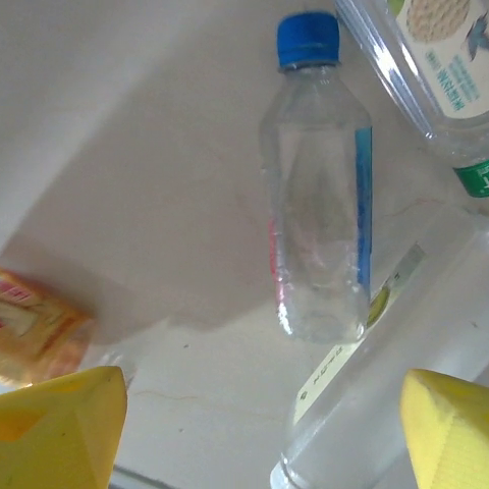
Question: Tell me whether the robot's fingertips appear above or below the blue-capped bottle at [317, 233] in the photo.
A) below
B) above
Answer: A

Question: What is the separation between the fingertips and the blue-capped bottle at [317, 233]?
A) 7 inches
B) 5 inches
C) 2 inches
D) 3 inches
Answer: B

